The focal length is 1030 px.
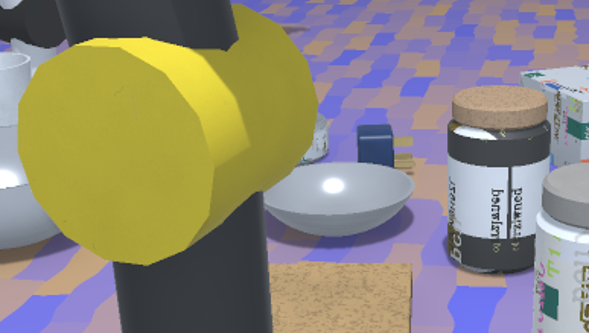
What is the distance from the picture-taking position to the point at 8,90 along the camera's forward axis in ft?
3.009

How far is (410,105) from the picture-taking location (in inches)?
44.28

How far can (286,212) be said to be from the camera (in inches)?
29.41

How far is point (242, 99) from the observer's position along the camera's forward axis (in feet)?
1.115

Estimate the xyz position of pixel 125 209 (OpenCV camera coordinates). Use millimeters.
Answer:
(-54, 14, 339)

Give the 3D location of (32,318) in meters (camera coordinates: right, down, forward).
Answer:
(-0.167, 0.098, 0.669)

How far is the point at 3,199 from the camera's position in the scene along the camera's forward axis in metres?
0.728

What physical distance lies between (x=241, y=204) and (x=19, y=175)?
0.559m

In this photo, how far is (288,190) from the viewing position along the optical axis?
82.7 centimetres

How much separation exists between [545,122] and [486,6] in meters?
1.060

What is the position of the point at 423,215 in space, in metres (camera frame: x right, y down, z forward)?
(0.102, 0.038, 0.806)

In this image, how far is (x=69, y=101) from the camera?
13.18 inches

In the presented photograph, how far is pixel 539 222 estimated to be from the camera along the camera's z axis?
0.466m

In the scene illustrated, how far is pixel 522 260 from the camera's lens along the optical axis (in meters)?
0.683
